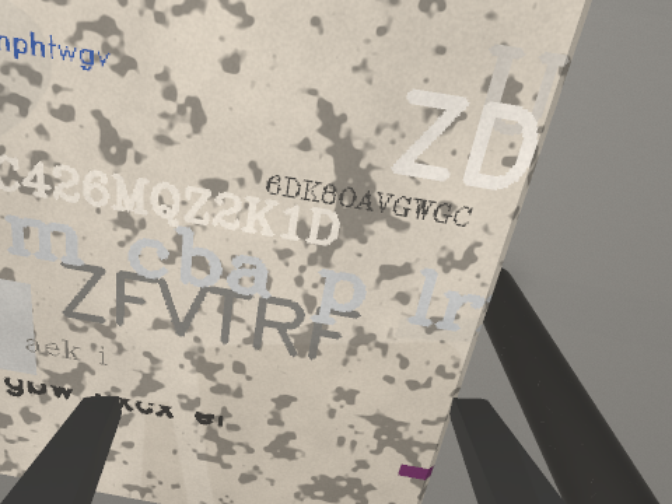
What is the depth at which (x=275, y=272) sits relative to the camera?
5.11 inches

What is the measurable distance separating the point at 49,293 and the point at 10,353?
25mm

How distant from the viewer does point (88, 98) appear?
0.11m

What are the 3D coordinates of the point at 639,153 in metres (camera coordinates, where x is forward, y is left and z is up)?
(0.995, -0.546, 0.179)

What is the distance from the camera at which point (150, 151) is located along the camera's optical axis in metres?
0.12

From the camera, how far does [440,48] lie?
0.11 m

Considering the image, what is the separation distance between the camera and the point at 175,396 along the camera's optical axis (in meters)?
0.15

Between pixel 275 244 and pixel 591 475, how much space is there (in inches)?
24.12

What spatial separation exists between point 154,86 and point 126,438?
0.340ft

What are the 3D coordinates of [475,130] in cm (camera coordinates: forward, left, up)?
(11.5, -3.0, 2.6)

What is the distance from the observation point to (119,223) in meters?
0.12

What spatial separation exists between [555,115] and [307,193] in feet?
3.17

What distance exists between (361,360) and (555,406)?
2.147 ft

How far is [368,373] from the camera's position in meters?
0.14

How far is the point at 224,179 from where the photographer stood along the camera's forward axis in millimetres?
121

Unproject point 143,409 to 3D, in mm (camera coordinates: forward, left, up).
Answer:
(148, 56, -46)

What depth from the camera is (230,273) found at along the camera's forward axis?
130mm
